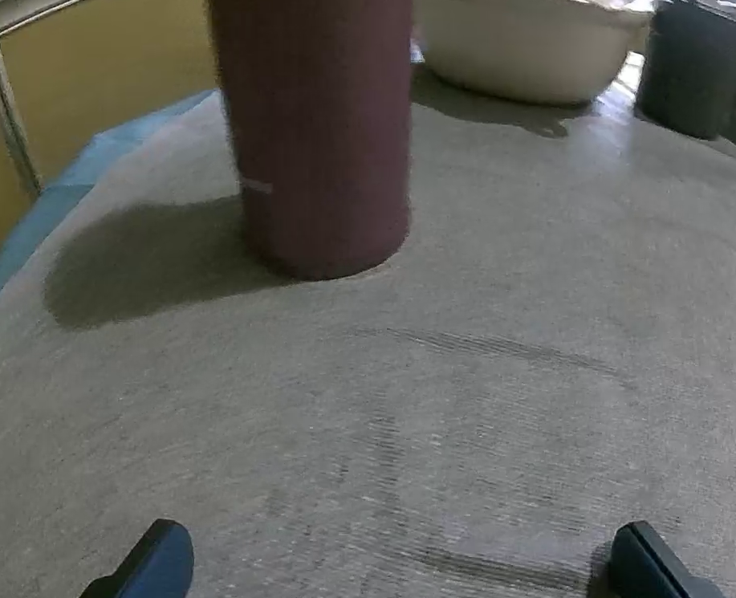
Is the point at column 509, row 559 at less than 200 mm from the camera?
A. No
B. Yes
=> B
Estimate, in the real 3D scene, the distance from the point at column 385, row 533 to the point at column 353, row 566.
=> 12 mm
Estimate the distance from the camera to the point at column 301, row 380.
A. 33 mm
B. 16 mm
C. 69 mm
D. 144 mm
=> D
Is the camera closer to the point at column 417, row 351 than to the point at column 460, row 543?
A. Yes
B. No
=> B
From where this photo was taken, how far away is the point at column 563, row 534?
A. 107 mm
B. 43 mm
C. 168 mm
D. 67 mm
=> A
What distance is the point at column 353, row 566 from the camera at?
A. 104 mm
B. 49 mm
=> A
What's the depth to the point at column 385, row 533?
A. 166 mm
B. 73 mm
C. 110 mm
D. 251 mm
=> C
